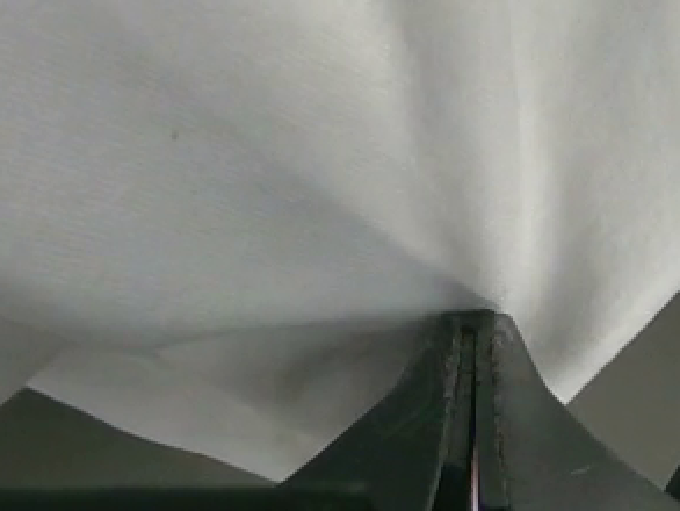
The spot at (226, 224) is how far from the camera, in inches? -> Around 4.8in
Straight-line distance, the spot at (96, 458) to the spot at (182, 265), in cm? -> Around 7.9cm
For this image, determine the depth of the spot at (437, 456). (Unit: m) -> Around 0.088m
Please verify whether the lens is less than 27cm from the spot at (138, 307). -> Yes
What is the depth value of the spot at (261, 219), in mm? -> Around 122mm
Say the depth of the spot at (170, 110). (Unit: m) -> Around 0.113m
